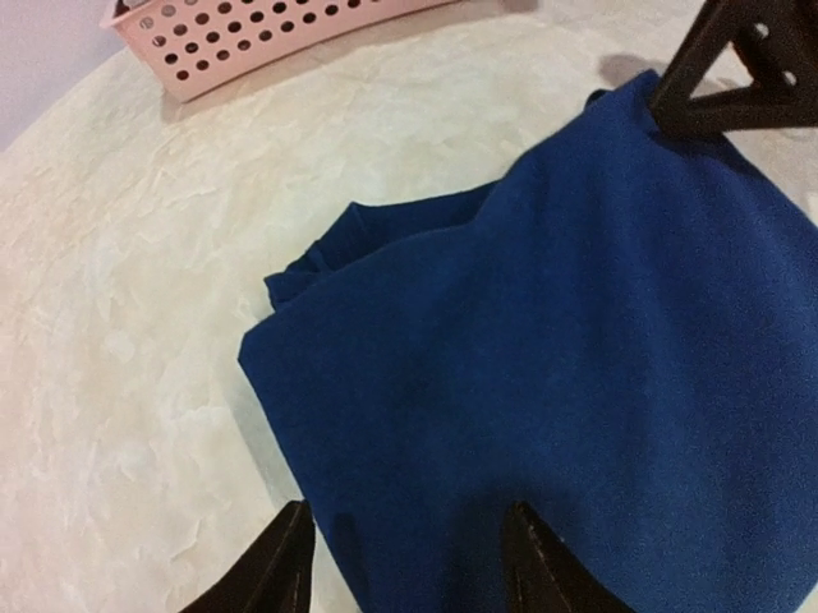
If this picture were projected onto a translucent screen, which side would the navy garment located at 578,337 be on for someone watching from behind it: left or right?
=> left
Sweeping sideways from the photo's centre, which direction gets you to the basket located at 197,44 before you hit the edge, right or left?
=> left
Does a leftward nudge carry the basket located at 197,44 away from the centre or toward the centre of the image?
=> away from the centre
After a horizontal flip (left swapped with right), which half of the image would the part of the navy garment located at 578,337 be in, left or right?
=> left
